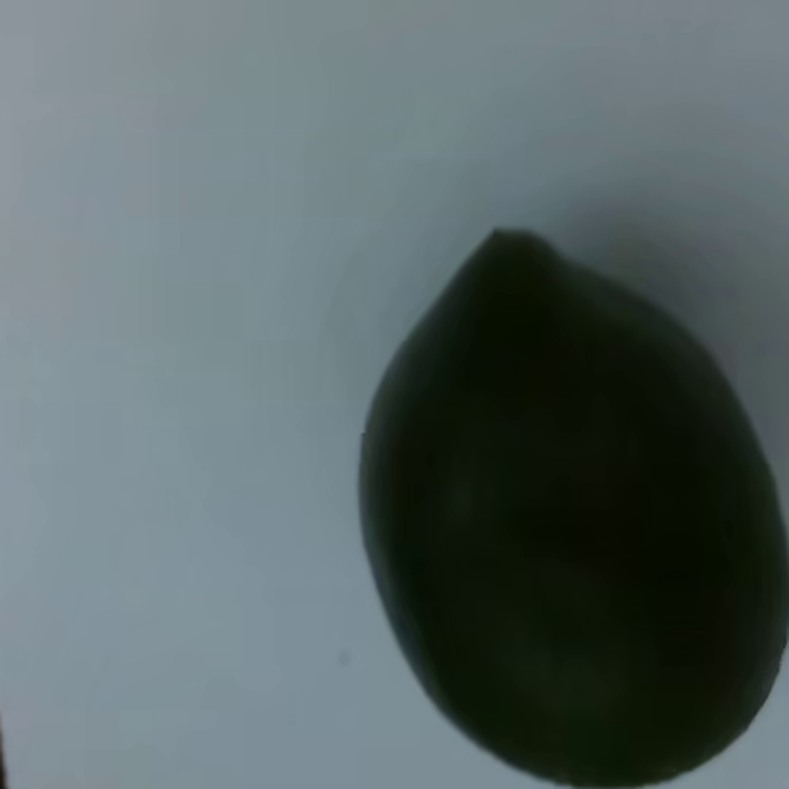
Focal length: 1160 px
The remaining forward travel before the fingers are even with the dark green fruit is 0.032 meters.
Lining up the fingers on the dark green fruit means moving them 0.022 meters right and 0.007 meters up.
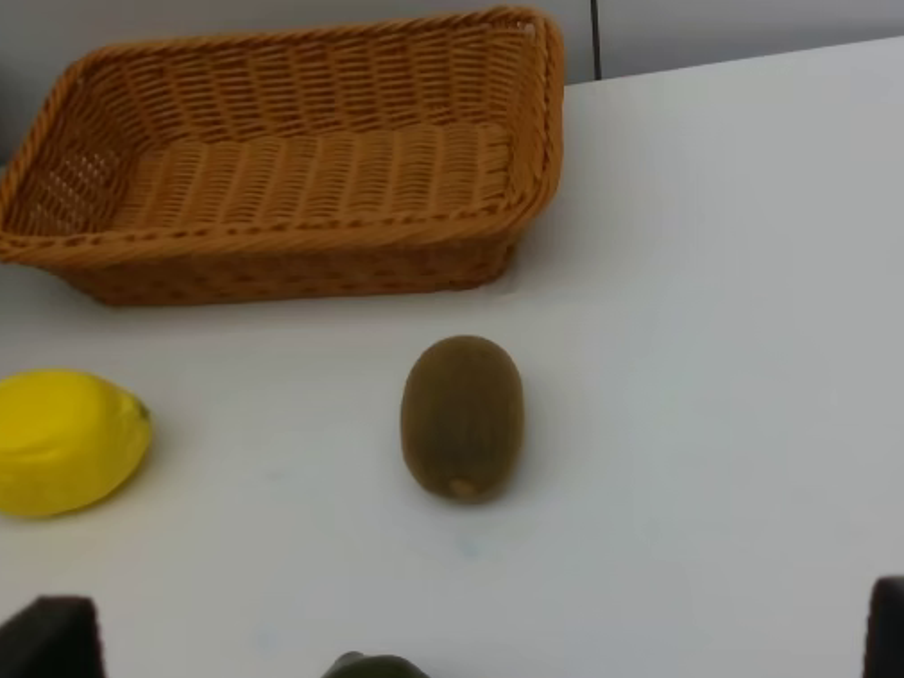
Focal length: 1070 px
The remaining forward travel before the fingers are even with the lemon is 0.307 meters.
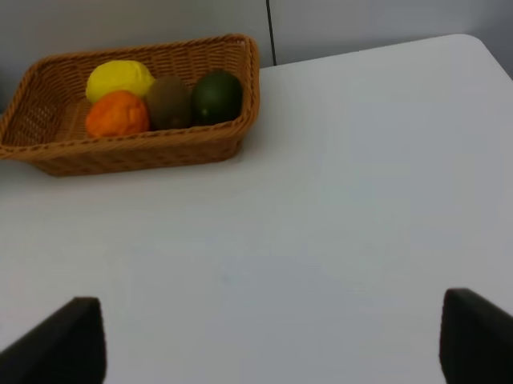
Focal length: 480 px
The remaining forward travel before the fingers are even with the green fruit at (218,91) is 0.431 meters.
